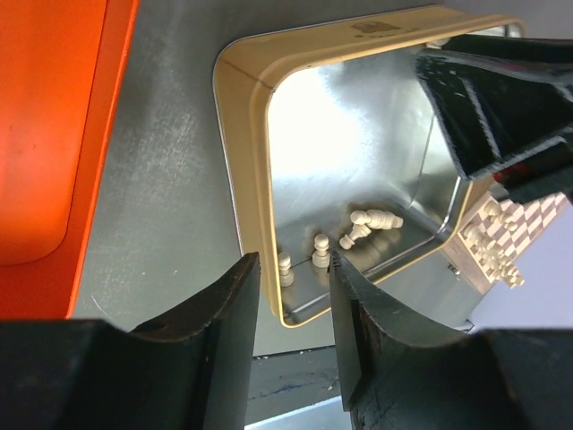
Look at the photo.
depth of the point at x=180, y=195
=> It's about 21.0 cm away.
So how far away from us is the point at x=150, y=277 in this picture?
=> Somewhere near 23.2 cm.
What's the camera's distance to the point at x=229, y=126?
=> It's 18.4 cm away.
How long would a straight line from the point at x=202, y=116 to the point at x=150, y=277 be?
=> The distance is about 11.3 cm.
